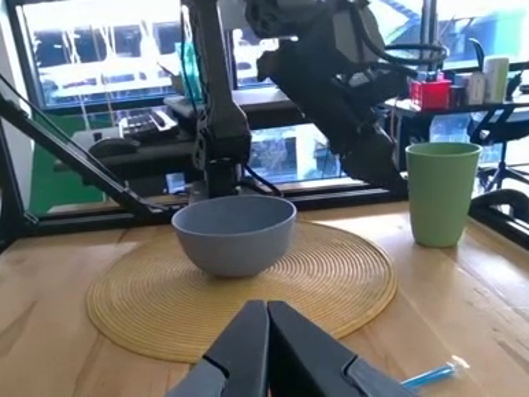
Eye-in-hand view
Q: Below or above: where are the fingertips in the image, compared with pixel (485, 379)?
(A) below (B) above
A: B
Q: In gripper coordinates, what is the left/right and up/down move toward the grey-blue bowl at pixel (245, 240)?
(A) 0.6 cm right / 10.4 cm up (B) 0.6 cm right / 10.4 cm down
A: B
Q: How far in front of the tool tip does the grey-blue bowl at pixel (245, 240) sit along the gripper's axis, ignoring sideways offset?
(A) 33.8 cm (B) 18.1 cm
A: A
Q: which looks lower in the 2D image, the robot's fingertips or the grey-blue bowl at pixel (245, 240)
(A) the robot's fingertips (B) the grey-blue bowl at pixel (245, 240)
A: A
